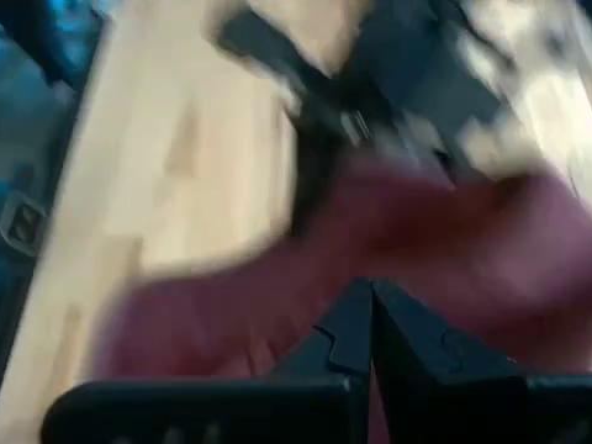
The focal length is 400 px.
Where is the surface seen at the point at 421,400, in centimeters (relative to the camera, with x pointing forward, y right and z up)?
(6.2, 2.0, -2.9)

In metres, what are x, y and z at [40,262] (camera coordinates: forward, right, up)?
(0.404, -0.241, -0.038)

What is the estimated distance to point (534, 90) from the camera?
0.503m

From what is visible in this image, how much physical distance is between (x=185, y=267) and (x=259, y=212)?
9.1cm

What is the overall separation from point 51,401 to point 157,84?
35.4cm

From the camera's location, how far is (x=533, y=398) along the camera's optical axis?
0.109 feet

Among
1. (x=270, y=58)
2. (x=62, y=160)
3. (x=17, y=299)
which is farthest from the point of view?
(x=62, y=160)

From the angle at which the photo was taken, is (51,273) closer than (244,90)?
Yes

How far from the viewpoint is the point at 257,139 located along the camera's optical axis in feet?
1.535

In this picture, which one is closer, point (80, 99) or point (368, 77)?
point (368, 77)

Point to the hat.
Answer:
(427,258)

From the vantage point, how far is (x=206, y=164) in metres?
0.454

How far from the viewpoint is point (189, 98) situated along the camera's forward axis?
0.496 m

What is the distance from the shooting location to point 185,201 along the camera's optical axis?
0.433m

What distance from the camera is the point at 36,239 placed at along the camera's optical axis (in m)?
0.399

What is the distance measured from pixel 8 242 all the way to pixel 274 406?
0.415 m

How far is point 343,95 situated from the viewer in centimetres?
21.0

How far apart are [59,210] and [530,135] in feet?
1.771
